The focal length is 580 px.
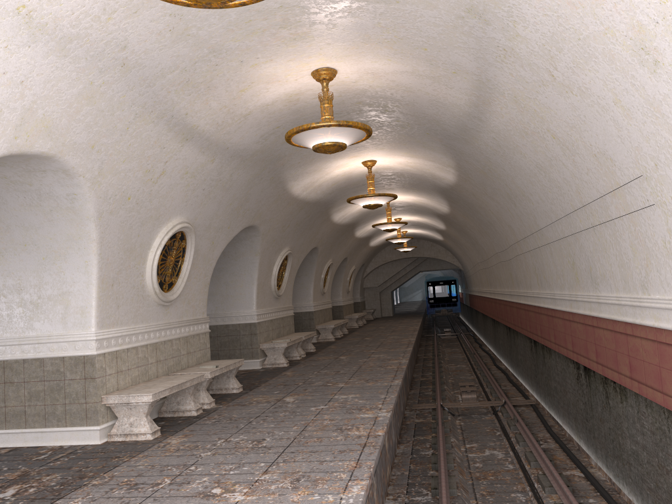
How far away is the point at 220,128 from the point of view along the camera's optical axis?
720 cm

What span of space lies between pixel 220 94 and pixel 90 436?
4046 millimetres

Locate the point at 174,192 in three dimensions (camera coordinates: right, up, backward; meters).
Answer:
(-2.09, 0.77, -7.51)

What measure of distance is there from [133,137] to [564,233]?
17.4 ft

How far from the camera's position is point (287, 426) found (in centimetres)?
658

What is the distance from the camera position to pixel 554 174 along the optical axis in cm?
654

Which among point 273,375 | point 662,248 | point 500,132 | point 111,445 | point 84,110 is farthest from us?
point 273,375

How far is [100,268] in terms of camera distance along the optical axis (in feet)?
21.4

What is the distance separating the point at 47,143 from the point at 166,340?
3.80m

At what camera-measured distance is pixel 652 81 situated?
3.61 meters

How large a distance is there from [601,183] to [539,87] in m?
1.08

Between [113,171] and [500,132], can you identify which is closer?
[113,171]

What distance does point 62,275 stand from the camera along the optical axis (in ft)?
21.4

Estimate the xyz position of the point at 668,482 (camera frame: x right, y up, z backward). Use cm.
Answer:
(300, -208, -524)

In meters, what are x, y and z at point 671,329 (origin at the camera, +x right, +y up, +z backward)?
(2.63, -0.61, -4.56)

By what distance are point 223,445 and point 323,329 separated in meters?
12.4

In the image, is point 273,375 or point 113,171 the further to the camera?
point 273,375

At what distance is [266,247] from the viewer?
40.6 feet

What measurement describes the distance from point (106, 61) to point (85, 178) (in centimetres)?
136

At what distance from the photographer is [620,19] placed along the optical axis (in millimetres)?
3462

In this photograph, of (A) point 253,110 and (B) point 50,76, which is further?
(A) point 253,110

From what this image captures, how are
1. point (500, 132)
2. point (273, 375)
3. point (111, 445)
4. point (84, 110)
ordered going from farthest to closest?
point (273, 375), point (500, 132), point (111, 445), point (84, 110)

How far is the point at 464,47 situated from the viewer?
17.6 feet
